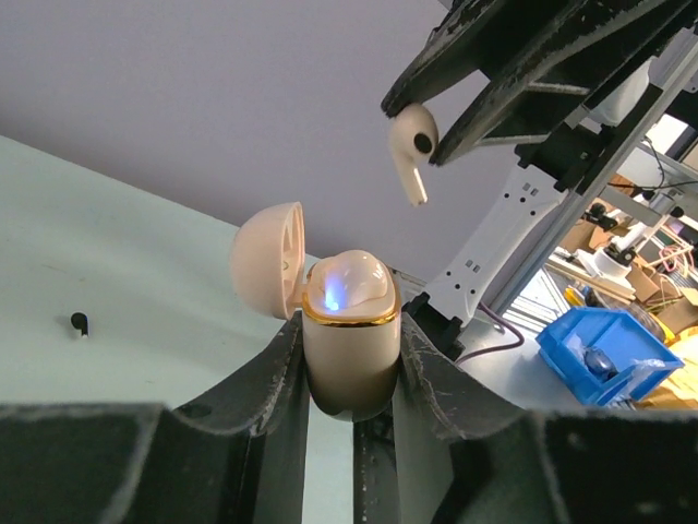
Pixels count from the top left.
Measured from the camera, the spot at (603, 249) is 141 centimeters away.
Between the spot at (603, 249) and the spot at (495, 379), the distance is 87 centimeters.
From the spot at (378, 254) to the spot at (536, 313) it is 41 centimeters.
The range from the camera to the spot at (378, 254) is 89 centimeters.
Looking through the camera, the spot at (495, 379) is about 76 centimeters away.
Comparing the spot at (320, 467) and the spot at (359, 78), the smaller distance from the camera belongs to the spot at (320, 467).
